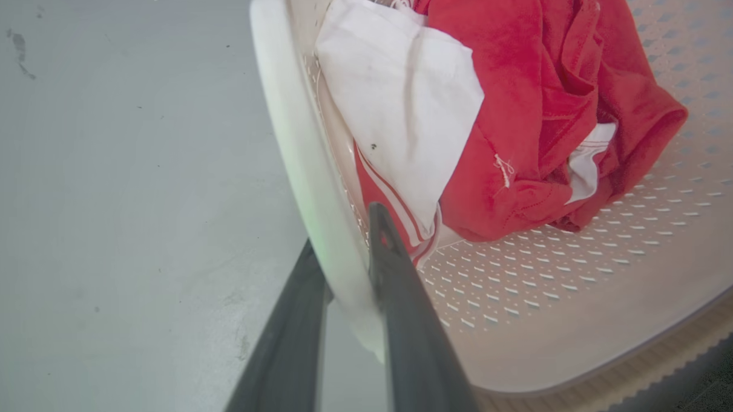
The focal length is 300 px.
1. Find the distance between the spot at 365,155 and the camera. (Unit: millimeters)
around 224 mm
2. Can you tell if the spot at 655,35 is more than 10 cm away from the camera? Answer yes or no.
yes
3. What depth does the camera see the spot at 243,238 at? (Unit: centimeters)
around 24.8 cm
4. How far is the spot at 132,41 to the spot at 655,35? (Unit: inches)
around 17.1 in
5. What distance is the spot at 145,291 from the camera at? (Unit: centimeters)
around 24.4 cm
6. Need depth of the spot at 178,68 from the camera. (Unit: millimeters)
around 237 mm
